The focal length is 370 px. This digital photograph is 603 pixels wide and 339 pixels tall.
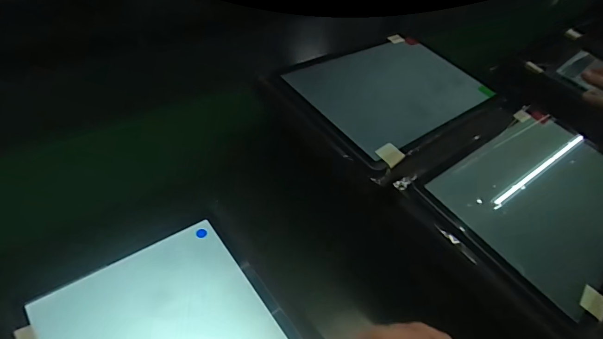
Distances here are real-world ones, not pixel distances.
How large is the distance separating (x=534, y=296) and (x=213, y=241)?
26.1cm

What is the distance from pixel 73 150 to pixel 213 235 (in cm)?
30.0

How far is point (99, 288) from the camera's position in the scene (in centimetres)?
29.2

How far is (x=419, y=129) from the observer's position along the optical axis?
0.386 m

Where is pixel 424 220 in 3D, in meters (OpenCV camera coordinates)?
(0.108, 0.044, 0.324)

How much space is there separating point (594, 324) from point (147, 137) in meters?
0.555

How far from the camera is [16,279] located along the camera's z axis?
1.423ft

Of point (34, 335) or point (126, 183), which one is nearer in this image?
point (34, 335)

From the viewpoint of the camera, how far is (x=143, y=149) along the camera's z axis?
0.554m

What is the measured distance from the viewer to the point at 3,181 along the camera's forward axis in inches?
17.75

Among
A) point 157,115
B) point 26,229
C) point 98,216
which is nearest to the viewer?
point 26,229

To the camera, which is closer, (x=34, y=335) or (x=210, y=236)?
(x=34, y=335)

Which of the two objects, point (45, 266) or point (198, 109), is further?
point (198, 109)

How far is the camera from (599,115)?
455 millimetres

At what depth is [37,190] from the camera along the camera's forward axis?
47.4cm

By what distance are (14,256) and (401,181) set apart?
45.0 cm

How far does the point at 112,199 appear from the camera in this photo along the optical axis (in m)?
0.522

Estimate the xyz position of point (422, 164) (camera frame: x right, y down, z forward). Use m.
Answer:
(0.115, -0.005, 0.353)

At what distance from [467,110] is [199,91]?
39.5cm

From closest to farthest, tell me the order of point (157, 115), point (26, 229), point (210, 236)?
point (210, 236) → point (26, 229) → point (157, 115)

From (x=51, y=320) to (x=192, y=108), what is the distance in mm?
376

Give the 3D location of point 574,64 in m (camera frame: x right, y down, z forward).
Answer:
(0.400, -0.154, 0.542)

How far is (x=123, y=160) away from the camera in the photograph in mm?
540
